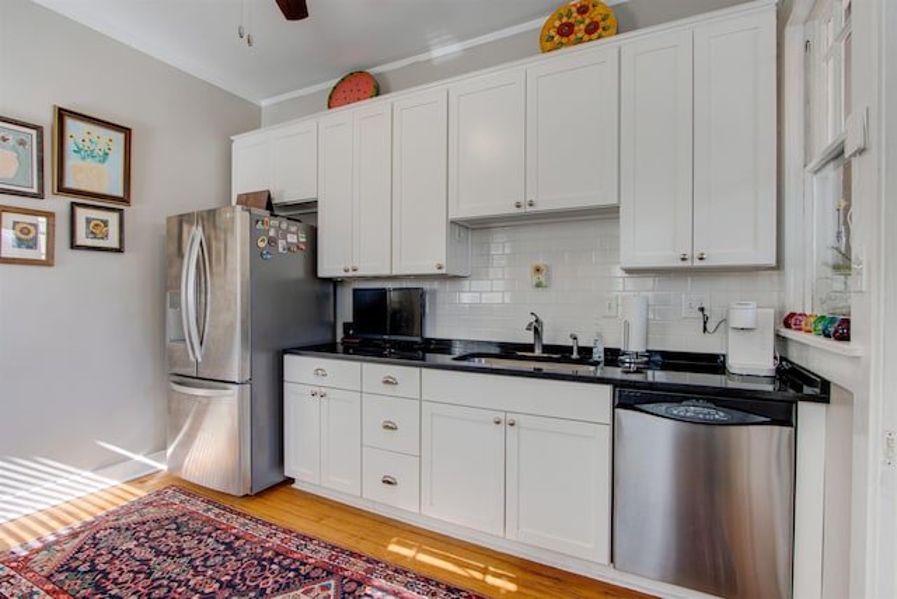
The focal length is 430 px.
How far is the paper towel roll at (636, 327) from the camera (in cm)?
221.7
